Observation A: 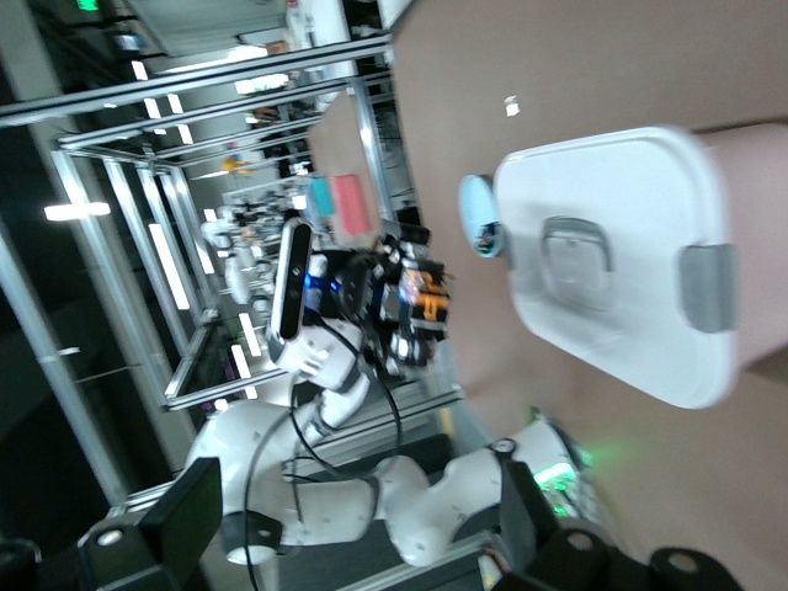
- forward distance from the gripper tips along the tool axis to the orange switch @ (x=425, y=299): 26.3 centimetres
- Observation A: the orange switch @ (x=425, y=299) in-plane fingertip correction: Right by 3.8 centimetres; up by 2.7 centimetres
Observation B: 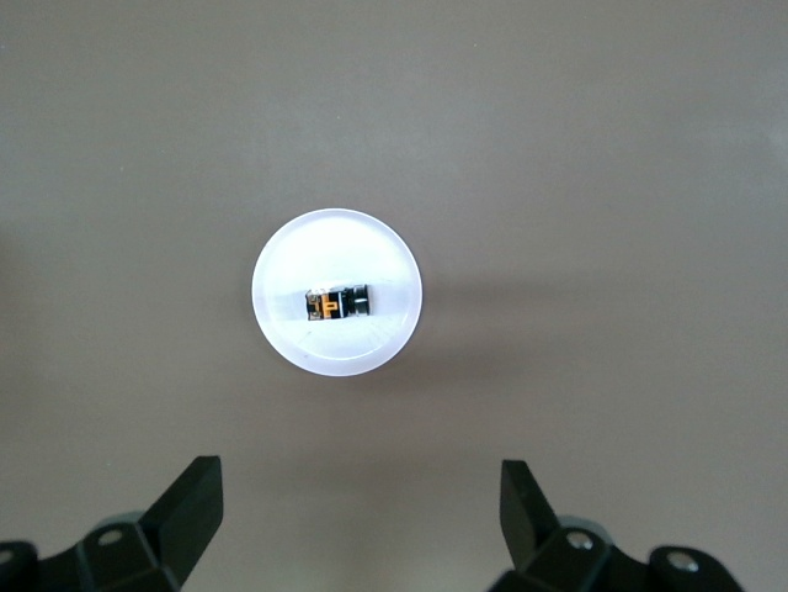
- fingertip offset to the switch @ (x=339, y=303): Left by 4.7 centimetres; up by 1.3 centimetres; forward by 34.6 centimetres
